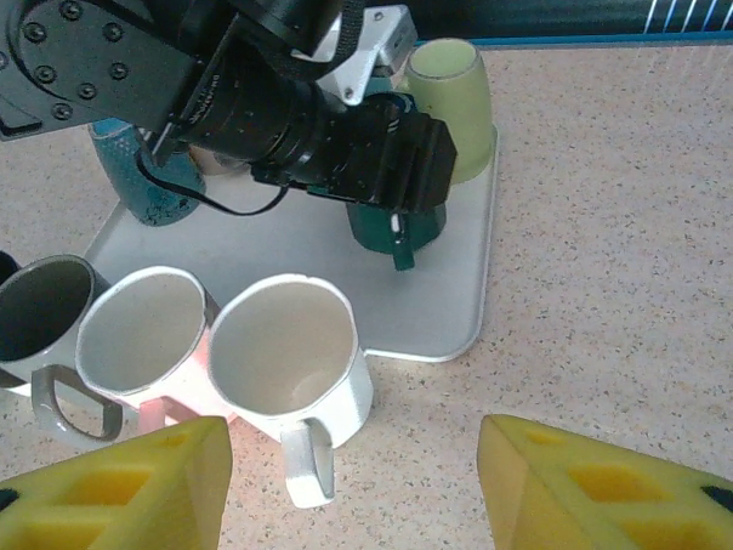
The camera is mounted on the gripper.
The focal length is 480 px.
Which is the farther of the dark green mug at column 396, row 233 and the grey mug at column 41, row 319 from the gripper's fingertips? grey mug
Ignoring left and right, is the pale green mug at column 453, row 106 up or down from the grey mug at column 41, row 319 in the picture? up
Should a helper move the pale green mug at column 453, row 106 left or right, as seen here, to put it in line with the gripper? left
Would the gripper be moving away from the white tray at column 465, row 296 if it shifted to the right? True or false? false
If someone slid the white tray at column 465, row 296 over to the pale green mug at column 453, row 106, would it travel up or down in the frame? up
